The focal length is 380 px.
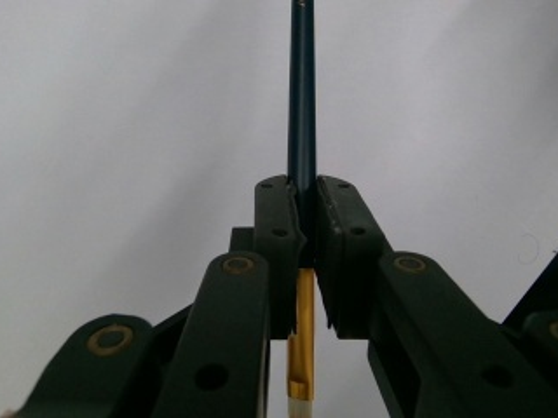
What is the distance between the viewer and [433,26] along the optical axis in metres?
0.178

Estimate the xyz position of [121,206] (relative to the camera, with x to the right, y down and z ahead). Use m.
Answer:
(-0.072, -0.001, 0.173)

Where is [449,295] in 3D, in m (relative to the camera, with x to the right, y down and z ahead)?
(0.029, 0.015, 0.065)

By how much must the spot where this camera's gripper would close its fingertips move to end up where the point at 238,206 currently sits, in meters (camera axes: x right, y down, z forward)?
(-0.028, -0.009, 0.063)

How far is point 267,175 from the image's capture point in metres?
0.177

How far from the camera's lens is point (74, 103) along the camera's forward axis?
0.169 m

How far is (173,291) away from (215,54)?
0.364 feet

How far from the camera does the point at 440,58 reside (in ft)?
0.587

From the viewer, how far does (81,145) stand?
0.170 meters

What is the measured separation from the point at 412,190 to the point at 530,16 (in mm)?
101

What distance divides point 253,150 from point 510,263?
0.137m

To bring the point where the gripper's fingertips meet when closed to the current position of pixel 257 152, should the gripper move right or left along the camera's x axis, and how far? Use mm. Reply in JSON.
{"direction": "left", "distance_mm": 19}

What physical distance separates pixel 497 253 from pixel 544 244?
2.4 cm

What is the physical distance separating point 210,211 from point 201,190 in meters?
0.010

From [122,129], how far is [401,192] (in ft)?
0.436

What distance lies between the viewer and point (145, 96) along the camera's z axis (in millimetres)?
171

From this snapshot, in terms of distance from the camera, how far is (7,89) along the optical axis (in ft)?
0.548

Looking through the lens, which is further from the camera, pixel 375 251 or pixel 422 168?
pixel 422 168

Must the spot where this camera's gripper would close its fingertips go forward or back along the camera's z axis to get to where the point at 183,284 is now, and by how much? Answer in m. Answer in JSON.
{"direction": "forward", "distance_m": 0.063}

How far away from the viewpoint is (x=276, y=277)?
3.06 inches

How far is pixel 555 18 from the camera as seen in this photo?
7.14 inches

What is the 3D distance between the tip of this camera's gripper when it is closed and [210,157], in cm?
8.0

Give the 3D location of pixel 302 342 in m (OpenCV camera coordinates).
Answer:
(0.006, 0.033, 0.094)

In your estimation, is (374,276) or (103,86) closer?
(374,276)

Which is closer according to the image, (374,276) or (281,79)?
(374,276)
